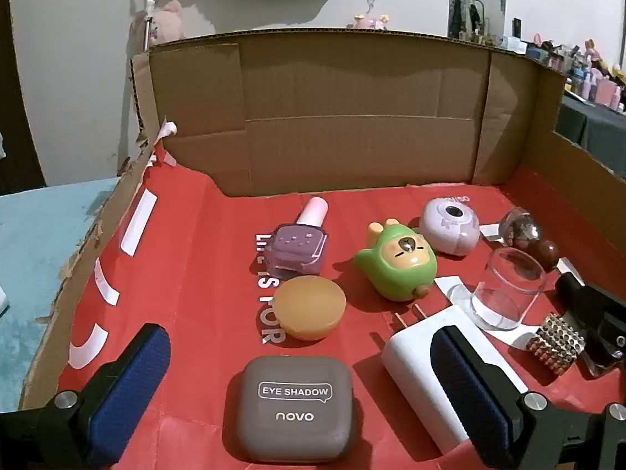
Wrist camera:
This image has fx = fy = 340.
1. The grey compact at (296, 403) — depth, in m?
0.122 m
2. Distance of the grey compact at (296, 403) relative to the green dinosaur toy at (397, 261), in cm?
8.9 cm
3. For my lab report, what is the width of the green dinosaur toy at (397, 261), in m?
0.041 m
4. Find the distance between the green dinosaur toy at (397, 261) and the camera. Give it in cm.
17.1 cm
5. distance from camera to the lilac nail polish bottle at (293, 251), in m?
0.201 m
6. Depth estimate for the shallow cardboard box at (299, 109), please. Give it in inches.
9.9 in
